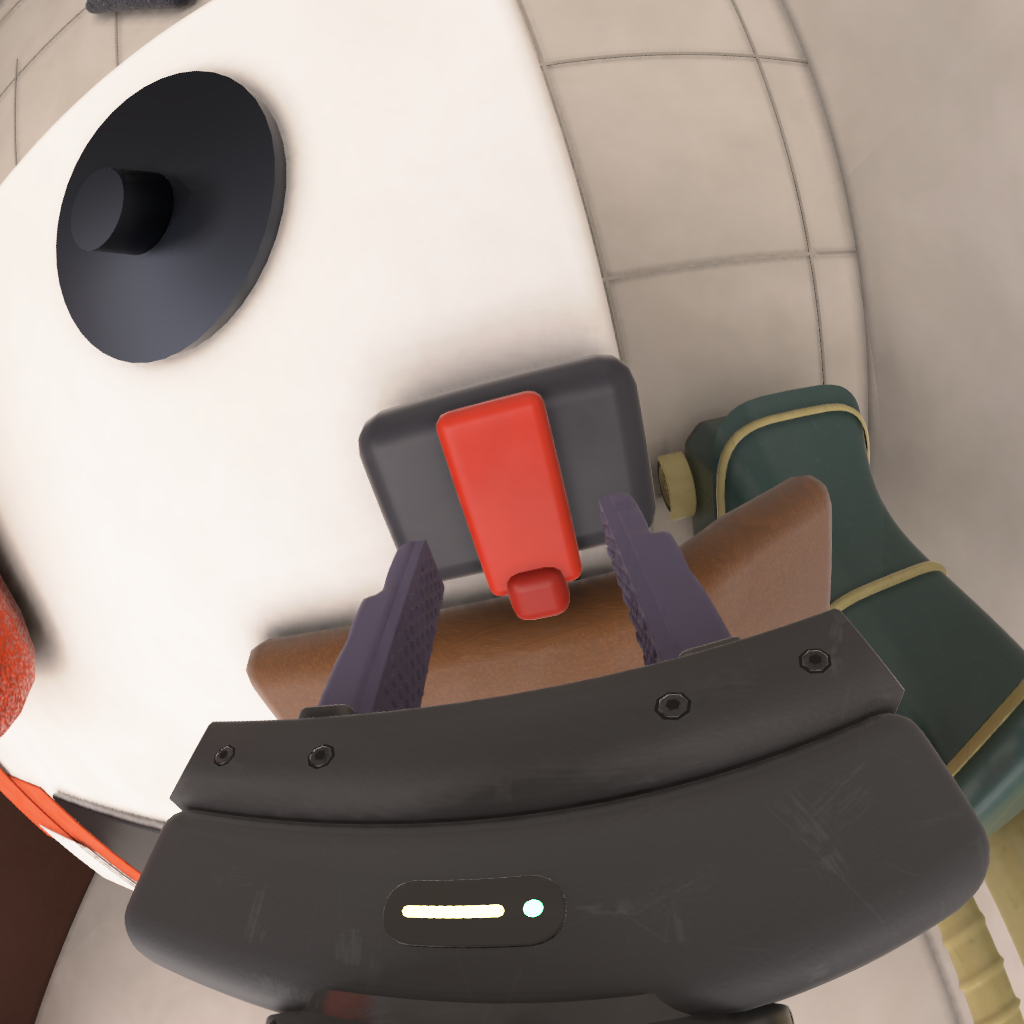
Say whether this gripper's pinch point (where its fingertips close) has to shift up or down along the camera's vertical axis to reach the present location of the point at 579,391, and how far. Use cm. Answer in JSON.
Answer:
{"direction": "up", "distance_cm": 6.0}

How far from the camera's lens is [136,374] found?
22.6cm

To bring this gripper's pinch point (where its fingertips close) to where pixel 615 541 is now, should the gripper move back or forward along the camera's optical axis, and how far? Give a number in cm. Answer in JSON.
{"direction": "back", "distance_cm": 3.2}

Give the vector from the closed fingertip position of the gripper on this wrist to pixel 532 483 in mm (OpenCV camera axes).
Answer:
(6, -22, 41)

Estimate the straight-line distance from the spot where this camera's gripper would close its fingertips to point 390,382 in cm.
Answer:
13.2

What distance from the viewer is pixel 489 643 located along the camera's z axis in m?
0.26

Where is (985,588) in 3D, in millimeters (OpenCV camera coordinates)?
(984, 159, 624)

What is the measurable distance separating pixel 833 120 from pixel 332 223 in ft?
3.93

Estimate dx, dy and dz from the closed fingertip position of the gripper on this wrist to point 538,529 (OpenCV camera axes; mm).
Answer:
(9, -3, 50)

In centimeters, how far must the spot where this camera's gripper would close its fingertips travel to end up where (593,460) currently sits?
6.6

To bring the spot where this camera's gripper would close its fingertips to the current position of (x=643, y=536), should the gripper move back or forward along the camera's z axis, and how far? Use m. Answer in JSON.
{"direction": "back", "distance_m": 0.036}

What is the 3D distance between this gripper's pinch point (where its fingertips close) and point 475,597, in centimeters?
15.0

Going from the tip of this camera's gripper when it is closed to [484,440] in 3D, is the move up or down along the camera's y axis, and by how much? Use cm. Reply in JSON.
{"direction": "up", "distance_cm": 3.9}

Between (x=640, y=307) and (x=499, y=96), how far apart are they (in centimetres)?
79.7

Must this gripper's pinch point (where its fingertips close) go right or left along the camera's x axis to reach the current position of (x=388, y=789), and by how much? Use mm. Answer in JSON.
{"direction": "left", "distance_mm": 18}

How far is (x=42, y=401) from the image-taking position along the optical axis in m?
0.23

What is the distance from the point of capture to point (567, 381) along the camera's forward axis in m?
0.19

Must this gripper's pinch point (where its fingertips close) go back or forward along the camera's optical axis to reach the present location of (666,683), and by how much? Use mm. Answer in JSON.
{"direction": "back", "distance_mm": 94}

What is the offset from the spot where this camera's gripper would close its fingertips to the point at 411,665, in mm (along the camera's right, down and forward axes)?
(-27, 28, -40)

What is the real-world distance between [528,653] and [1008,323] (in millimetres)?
950
